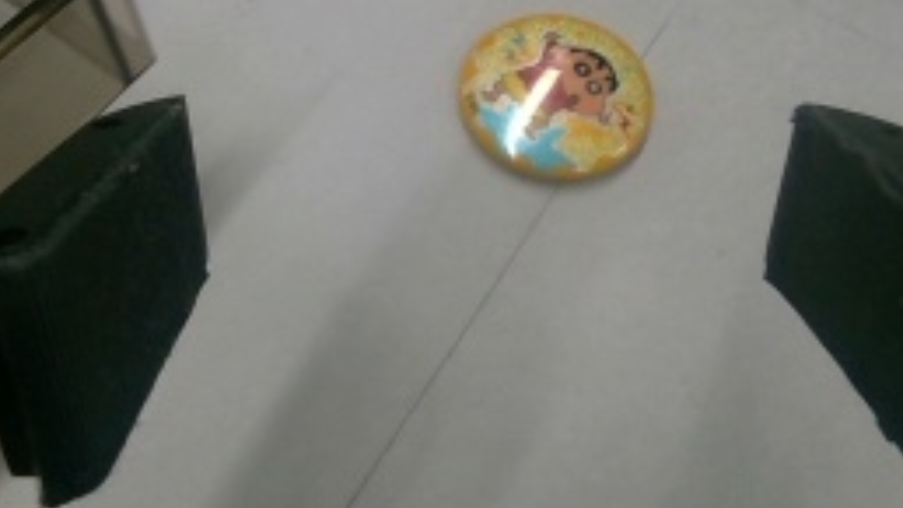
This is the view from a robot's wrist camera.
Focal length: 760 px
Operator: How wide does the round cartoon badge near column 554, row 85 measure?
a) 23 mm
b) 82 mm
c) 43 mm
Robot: c) 43 mm
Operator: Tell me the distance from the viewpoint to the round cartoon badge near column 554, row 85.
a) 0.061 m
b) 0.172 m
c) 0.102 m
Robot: b) 0.172 m
